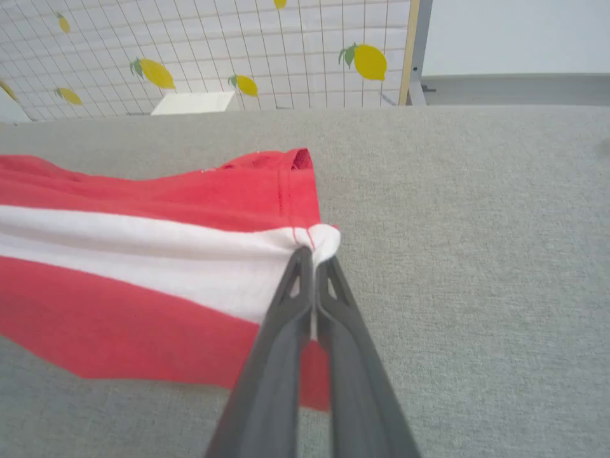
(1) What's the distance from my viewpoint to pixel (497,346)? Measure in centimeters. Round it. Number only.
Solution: 17
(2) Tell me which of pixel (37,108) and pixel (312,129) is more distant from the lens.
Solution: pixel (37,108)
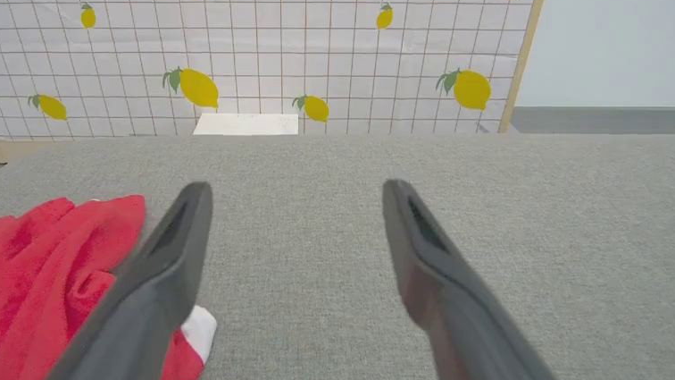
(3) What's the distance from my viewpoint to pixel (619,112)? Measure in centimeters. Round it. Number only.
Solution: 123
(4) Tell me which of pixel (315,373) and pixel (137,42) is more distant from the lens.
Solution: pixel (137,42)
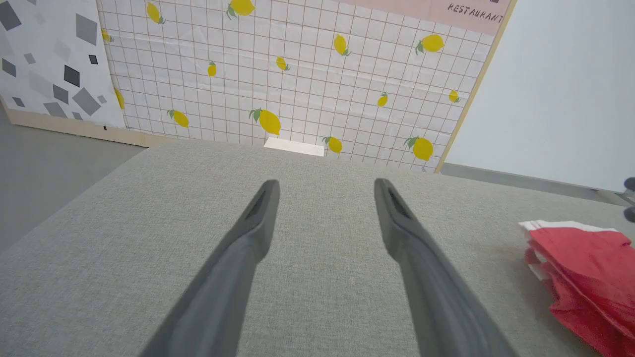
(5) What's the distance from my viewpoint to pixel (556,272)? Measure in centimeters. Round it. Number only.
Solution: 21
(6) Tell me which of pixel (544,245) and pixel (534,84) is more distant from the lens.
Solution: pixel (534,84)
